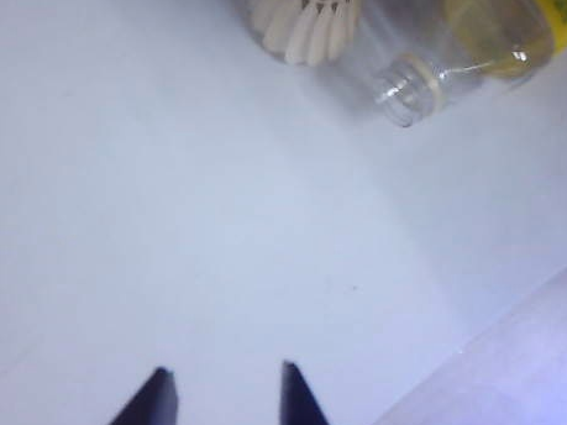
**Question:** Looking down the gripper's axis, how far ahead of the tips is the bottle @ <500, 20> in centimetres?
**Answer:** Approximately 18.6 centimetres

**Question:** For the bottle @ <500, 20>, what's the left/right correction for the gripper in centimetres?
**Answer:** Right: 10.4 centimetres

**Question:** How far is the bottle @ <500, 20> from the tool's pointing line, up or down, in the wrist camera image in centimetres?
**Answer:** Up: 1.1 centimetres

